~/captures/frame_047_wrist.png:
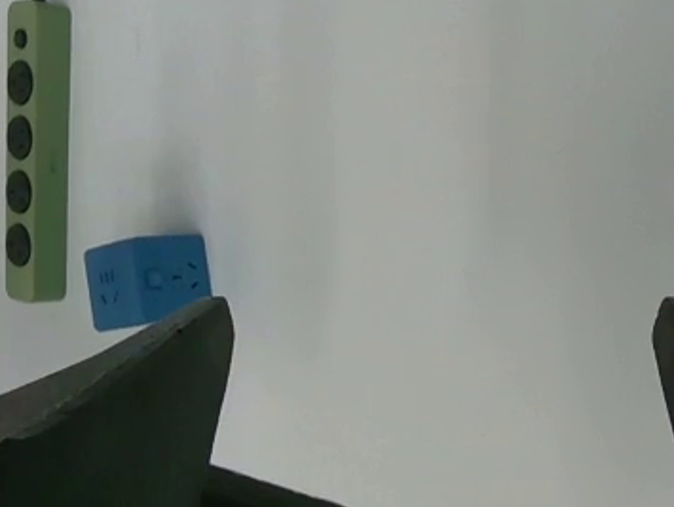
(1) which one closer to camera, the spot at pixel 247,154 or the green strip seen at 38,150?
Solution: I'd say the spot at pixel 247,154.
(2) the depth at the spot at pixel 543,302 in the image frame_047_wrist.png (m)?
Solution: It's roughly 0.395 m from the lens.
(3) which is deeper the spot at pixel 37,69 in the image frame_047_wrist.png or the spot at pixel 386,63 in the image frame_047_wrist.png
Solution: The spot at pixel 37,69 in the image frame_047_wrist.png is the farther one.
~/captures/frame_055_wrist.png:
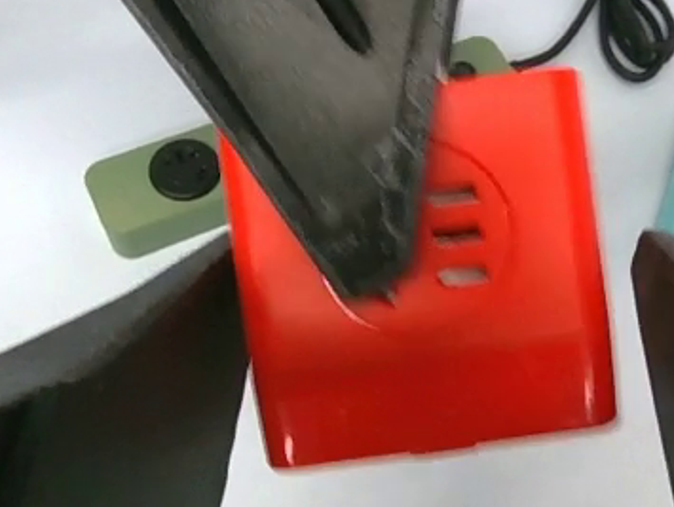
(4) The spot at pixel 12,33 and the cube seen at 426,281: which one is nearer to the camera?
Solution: The cube seen at 426,281 is closest.
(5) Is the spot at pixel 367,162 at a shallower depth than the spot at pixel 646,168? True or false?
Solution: True
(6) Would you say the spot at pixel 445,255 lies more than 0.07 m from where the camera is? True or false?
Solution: True
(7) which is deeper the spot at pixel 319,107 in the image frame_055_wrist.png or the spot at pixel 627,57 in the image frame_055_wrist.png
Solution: The spot at pixel 627,57 in the image frame_055_wrist.png.
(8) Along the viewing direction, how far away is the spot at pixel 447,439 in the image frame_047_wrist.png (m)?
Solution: Roughly 0.438 m from the viewpoint.
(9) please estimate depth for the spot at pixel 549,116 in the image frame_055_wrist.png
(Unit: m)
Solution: It's roughly 0.119 m from the lens.
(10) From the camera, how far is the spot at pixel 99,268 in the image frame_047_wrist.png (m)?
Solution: Maybe 0.548 m.
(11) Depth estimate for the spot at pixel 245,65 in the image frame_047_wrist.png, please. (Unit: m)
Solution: 0.544 m or so.
